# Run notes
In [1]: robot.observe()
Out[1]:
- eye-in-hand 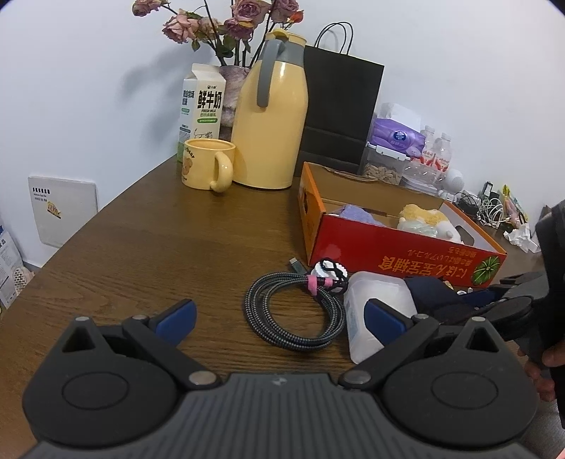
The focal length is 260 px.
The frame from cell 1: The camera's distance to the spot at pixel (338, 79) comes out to 526 mm.
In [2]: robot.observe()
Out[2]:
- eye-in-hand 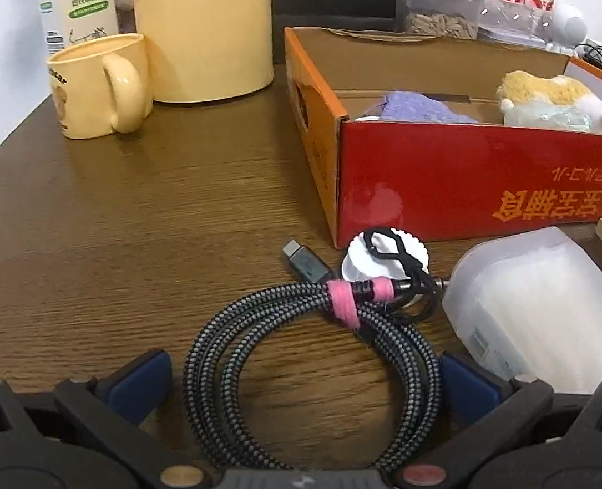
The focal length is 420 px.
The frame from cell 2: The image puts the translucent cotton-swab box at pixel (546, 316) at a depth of 123 mm.
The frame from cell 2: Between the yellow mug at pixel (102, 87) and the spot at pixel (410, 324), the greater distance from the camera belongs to the yellow mug at pixel (102, 87).
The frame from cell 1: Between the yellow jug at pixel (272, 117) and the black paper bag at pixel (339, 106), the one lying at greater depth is the black paper bag.
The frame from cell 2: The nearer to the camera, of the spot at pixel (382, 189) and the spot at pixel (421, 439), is the spot at pixel (421, 439).
